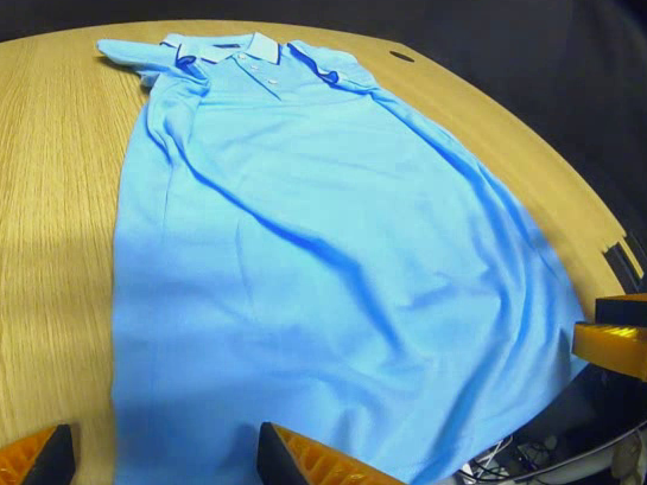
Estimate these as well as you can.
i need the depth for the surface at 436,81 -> I'd estimate 63.3 cm.
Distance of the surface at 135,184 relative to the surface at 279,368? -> I get 16.1 cm.
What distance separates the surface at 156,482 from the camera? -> It's about 11.8 cm away.
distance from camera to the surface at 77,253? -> I'd estimate 18.0 cm.
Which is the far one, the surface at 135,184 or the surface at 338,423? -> Farther: the surface at 135,184
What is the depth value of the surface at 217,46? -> 46.4 cm or so.
